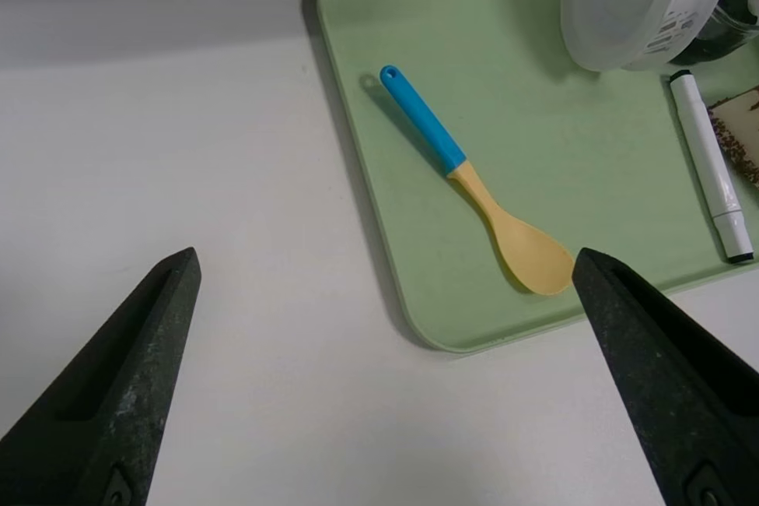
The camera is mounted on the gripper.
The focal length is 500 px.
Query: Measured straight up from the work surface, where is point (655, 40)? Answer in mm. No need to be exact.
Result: It's 65mm up.
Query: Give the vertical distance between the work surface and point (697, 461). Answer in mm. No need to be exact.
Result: It's 222mm up.
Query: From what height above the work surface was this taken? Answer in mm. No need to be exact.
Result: The camera is at 290mm.
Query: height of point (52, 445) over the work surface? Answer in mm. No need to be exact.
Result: Its height is 211mm.
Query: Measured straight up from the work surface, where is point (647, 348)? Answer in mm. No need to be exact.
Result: Its height is 212mm.
